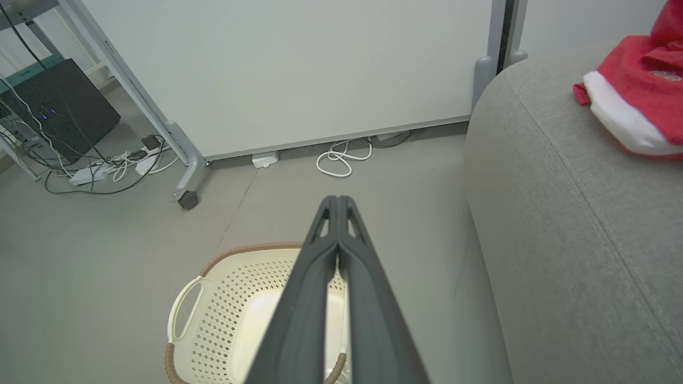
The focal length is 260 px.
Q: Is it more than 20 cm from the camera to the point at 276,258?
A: yes
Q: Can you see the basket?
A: yes
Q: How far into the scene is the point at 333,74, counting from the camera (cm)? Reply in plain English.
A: From where the picture was taken, the point at 333,74 is about 69.4 cm away.
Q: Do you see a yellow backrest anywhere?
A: no
